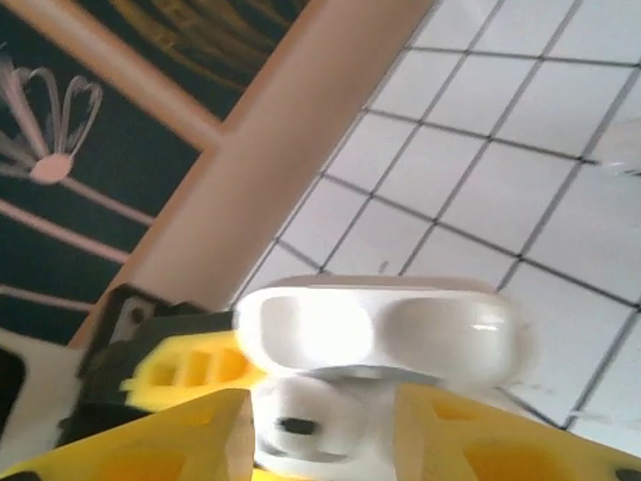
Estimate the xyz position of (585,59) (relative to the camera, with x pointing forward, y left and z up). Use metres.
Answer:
(0.517, -0.251, 0.171)

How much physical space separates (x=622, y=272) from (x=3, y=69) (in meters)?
0.593

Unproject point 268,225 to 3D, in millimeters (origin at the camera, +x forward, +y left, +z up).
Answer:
(723, 68, 21)

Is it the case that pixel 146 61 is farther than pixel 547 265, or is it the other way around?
pixel 146 61

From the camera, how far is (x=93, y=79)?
594 millimetres

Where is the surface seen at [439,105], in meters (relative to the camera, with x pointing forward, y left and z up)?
(0.617, -0.134, 0.151)

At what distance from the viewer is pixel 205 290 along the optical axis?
0.744 metres

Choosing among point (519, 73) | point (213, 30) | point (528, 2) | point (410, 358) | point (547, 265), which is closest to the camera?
point (410, 358)

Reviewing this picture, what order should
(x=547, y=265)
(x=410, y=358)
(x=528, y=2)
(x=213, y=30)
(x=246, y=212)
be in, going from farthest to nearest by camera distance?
1. (x=246, y=212)
2. (x=213, y=30)
3. (x=528, y=2)
4. (x=547, y=265)
5. (x=410, y=358)

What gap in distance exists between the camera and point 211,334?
15.1 centimetres

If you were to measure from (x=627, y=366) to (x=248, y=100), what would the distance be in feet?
1.686

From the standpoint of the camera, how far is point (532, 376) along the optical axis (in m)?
0.414

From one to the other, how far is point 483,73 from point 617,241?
25.9 cm

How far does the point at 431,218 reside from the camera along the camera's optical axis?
54.9 centimetres

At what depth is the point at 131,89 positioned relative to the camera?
61.9 centimetres

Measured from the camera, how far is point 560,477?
6.6 cm

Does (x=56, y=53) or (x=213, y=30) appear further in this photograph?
(x=213, y=30)

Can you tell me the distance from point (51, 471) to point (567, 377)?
39.8 cm

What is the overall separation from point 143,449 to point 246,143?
66.8cm

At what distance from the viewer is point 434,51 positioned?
26.38 inches

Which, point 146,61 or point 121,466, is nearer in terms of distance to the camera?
point 121,466

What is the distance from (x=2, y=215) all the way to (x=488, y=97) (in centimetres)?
53.4

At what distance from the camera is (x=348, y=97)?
75.4 centimetres
